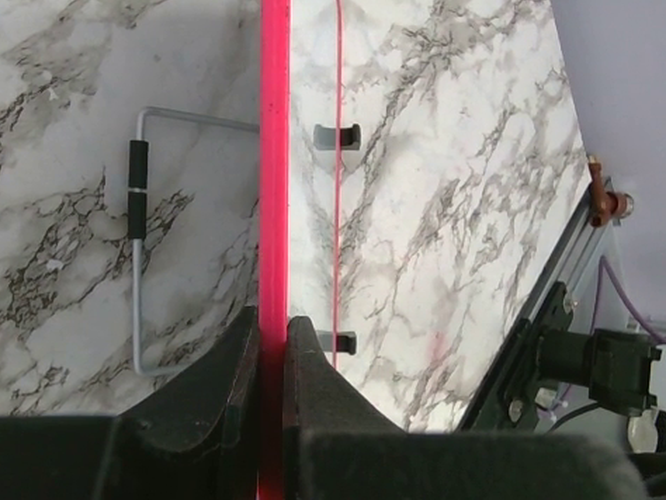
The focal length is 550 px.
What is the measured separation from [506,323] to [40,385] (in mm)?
515

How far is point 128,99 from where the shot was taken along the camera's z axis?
0.983 feet

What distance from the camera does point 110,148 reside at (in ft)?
0.960

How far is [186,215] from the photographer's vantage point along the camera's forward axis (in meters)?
0.330

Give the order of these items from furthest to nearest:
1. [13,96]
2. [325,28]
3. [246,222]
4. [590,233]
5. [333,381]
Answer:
[590,233] → [325,28] → [246,222] → [13,96] → [333,381]

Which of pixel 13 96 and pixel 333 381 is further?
pixel 13 96

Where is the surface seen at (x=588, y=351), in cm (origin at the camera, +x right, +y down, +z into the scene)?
(28.8, 11.6, 63.8)

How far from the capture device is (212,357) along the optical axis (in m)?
0.105

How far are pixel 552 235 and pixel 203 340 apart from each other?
537mm

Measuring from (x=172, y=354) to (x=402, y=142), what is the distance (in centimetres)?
27.2

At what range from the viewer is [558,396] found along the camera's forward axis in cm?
75.3

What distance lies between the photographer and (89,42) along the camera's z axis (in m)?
0.282

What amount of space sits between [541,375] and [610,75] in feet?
1.308

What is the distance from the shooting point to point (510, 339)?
25.96 inches

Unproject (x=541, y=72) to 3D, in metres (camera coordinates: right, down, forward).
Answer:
(0.250, -0.214, 0.681)

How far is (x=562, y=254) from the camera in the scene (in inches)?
29.79

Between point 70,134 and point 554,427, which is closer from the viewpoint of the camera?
point 70,134

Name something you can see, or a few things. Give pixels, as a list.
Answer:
- wire stand (139,239)
